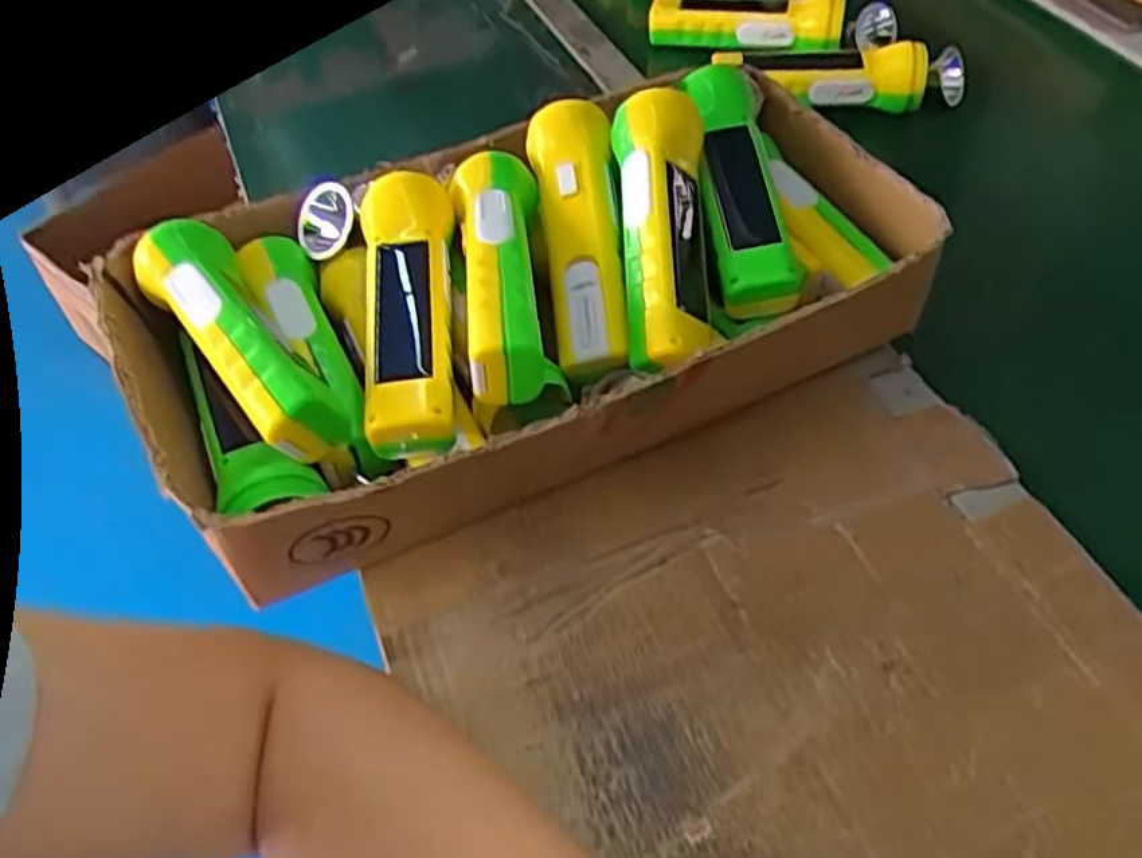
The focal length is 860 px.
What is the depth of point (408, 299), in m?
0.43
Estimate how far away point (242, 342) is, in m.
0.42
